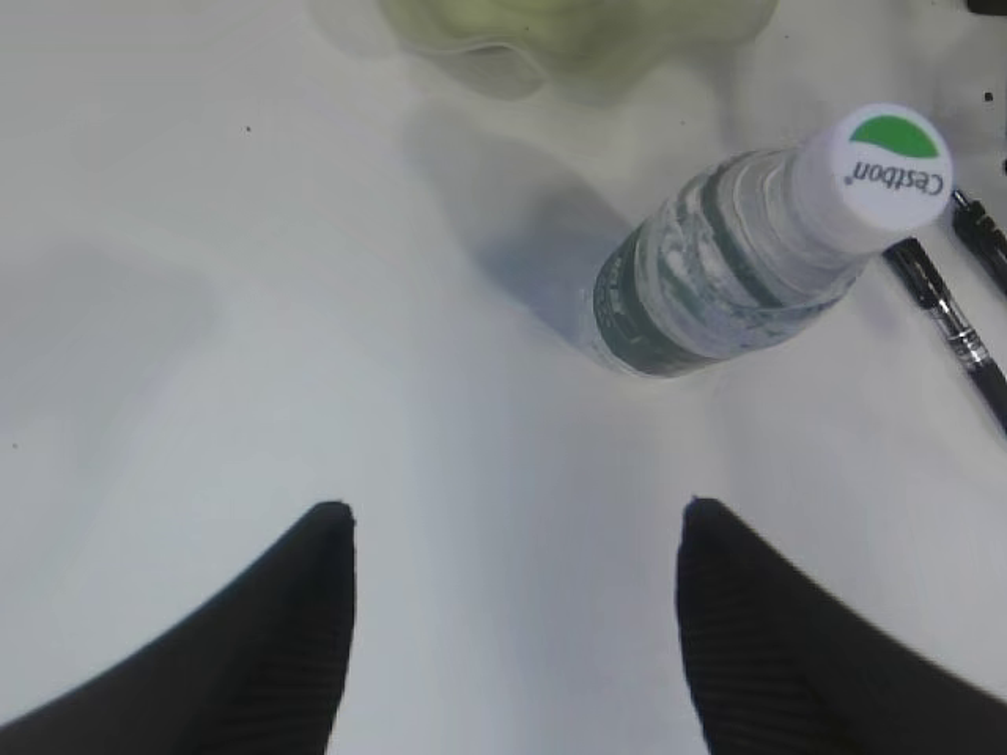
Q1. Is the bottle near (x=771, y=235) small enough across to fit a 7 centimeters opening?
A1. yes

